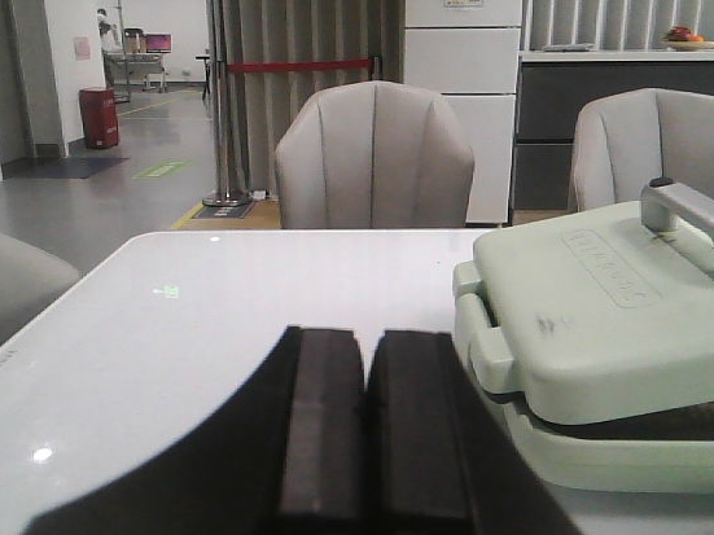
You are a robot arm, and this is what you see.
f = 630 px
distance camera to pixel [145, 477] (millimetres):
72
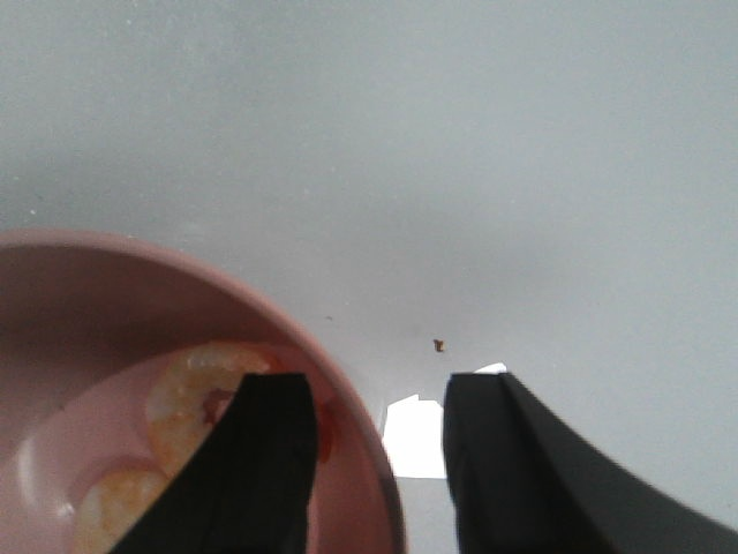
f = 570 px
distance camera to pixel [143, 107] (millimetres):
169
